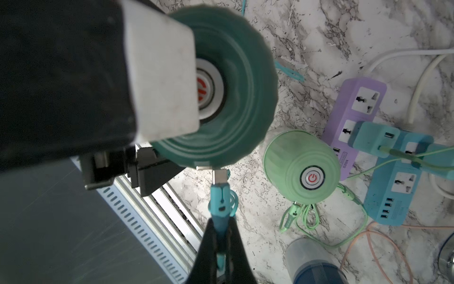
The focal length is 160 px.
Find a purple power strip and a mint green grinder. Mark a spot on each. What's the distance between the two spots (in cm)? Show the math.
Purple power strip: pixel (361, 94), depth ≈ 24.9 cm
Mint green grinder: pixel (301, 167), depth ≈ 18.6 cm
Offset across the image ≈ 15.9 cm
Depth offset = 24.9 − 18.6 = 6.3 cm
Total distance = √(offset across the image² + depth offset²) = √(15.9² + 6.3²) = 17.1 cm
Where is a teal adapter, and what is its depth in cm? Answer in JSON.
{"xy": [372, 135], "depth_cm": 22.1}
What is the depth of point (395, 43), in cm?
26.3
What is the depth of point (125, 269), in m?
0.36
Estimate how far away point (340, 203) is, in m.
0.32
